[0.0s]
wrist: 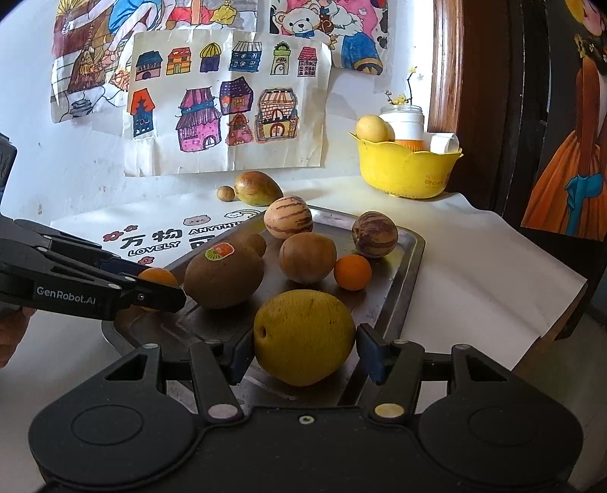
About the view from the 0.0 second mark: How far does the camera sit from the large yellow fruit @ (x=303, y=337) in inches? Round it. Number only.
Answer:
5
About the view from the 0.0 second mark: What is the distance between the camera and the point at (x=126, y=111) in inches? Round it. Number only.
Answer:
14
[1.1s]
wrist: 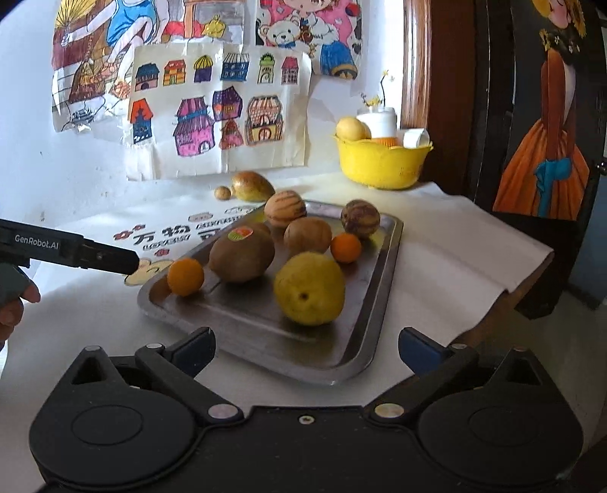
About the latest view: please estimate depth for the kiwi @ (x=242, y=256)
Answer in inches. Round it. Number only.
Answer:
9
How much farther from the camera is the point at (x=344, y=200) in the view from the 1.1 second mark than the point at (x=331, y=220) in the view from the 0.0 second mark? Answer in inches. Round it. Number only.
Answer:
4
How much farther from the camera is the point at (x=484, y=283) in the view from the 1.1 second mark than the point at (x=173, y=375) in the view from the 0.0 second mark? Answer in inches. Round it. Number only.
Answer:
7
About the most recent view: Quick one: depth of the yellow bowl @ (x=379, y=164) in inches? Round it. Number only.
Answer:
19
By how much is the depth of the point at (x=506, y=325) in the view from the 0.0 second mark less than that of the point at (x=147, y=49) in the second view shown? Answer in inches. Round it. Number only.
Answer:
5
